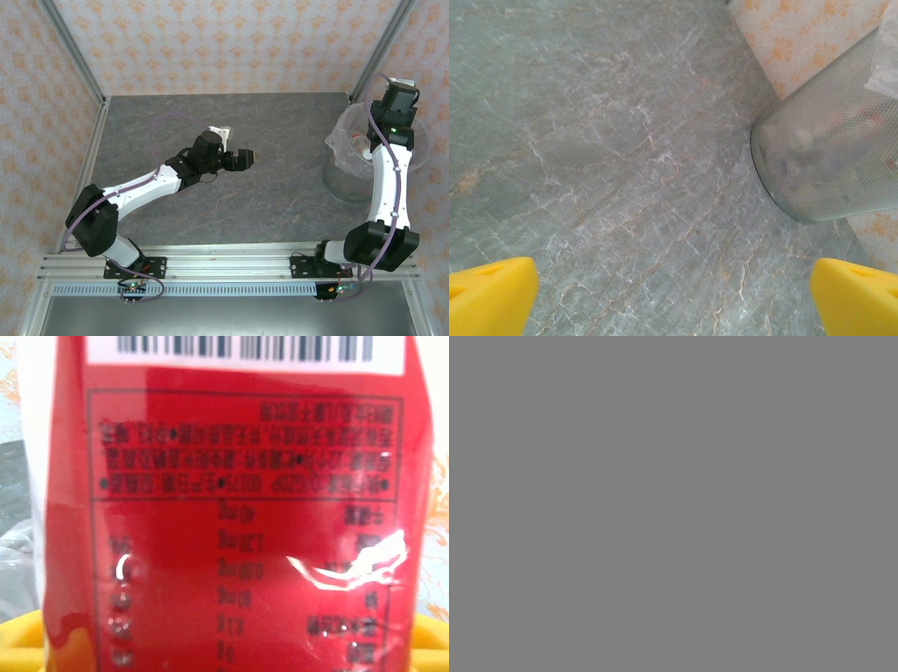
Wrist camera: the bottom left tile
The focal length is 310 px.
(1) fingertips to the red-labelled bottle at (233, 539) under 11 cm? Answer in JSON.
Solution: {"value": true}
